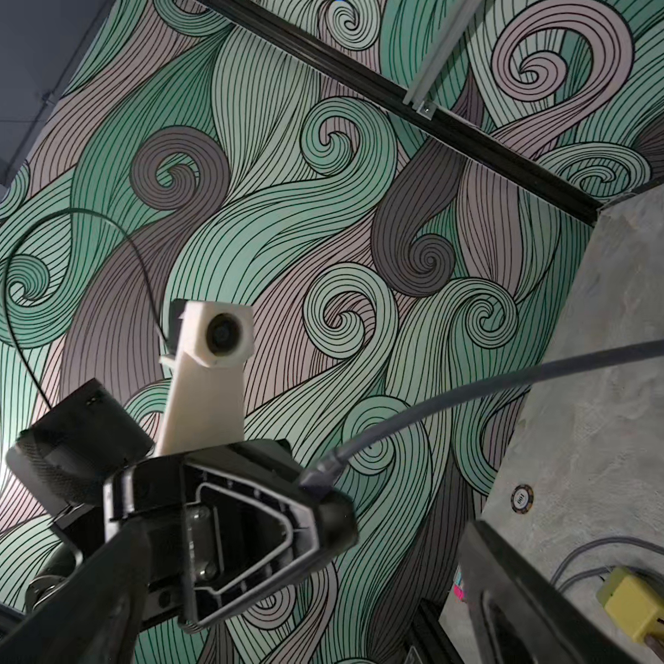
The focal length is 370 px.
How should I move — left/right, up/down — so the gripper aims at the yellow adapter (m)? Use signs: + is right and down.
Answer:
(+0.297, +0.266)
Along the gripper's axis, how far is the yellow adapter ahead of the jaws (m)?
Answer:
0.127
